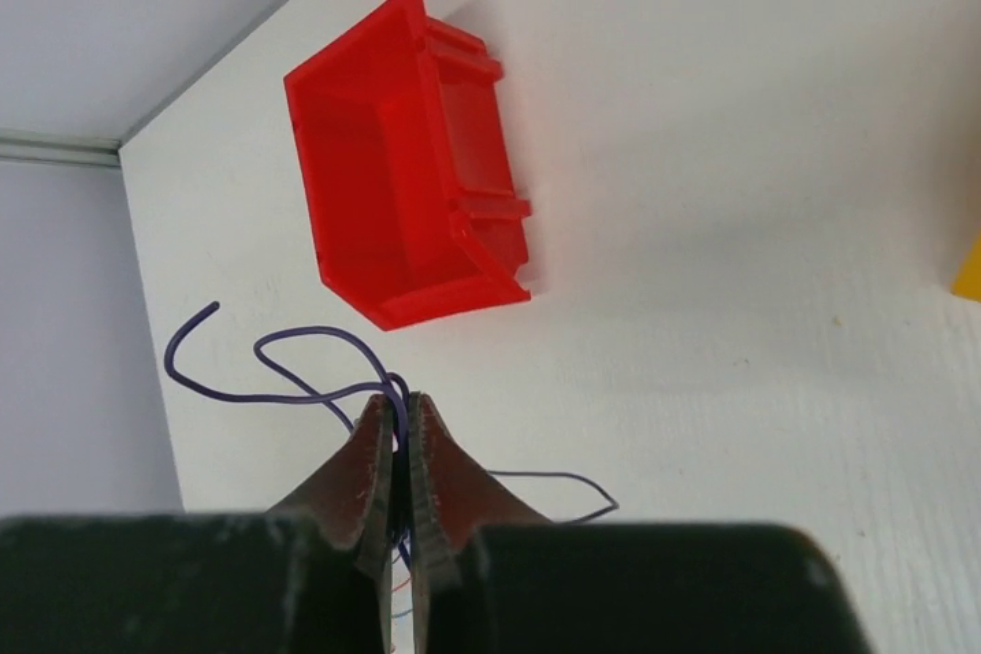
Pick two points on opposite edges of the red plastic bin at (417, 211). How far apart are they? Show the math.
True span ≈ 12.8 cm
Edges: (304, 182), (502, 141)
Span in the image = √((502 - 304)² + (182 - 141)²) = 202 px
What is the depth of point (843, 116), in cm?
26.1
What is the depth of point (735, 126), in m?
0.289
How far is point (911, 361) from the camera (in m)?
0.254
